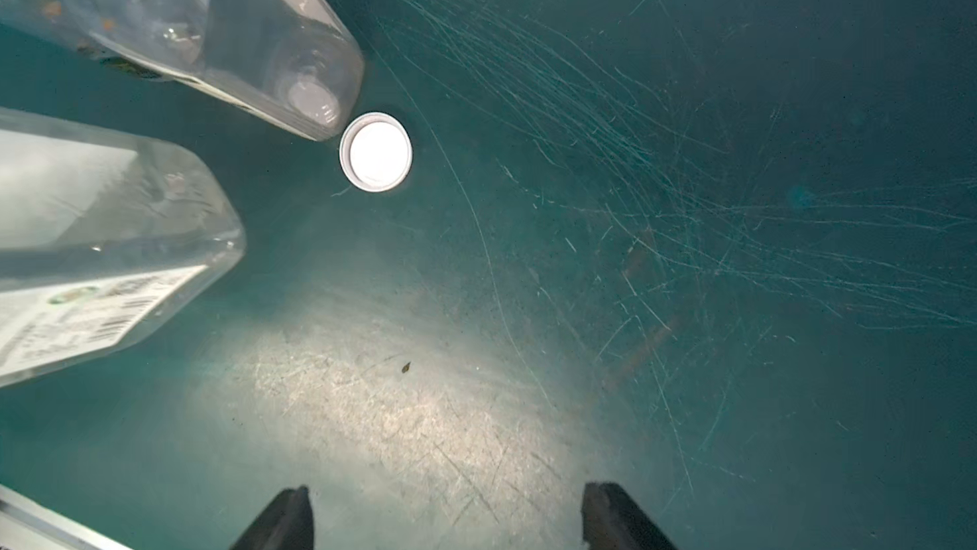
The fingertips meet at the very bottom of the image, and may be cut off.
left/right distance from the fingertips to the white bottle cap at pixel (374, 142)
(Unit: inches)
left by 1.6
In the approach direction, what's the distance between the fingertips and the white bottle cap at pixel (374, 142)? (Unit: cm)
20.4
